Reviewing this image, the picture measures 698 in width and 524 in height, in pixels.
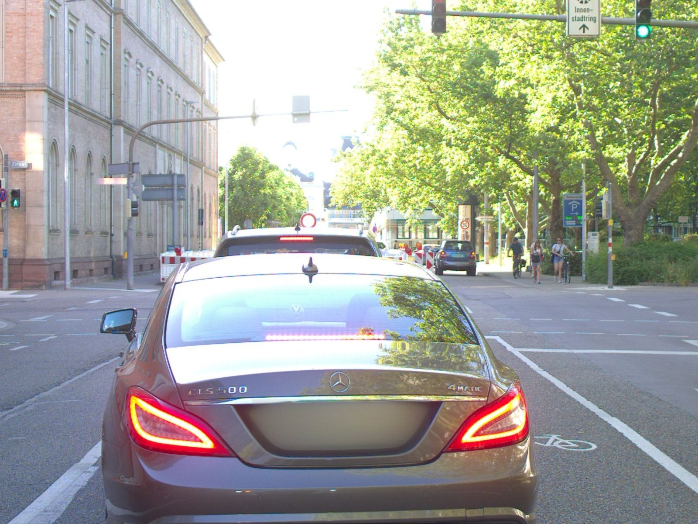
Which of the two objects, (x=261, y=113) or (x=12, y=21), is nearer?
(x=12, y=21)

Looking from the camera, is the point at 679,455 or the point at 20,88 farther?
the point at 20,88

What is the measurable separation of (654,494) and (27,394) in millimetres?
8010

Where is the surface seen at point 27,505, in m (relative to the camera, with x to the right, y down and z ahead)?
(-1.88, 1.41, 8.78)

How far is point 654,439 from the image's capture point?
11.6m

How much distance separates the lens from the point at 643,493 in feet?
30.0

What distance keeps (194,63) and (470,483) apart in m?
72.3

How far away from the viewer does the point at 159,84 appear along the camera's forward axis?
209 ft

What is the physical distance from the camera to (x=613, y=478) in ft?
31.5

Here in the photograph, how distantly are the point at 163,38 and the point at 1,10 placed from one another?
19.9 meters

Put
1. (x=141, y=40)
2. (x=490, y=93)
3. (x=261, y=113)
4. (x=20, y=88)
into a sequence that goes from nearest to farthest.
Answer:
(x=20, y=88), (x=261, y=113), (x=141, y=40), (x=490, y=93)

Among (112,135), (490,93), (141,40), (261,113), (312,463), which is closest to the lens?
(312,463)

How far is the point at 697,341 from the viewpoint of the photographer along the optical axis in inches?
920

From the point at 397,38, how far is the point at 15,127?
29991mm

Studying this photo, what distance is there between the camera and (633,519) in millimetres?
8255

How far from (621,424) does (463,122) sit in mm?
56439

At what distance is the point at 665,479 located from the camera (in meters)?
9.58

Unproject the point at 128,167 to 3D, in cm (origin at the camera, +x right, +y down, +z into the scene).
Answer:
(-715, -303, 4865)

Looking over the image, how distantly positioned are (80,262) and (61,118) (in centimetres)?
522

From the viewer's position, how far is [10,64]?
44.8m

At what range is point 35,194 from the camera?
44.3m

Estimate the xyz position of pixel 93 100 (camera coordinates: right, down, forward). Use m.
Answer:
(-8.54, -5.37, 50.03)

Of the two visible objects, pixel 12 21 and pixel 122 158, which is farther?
pixel 122 158
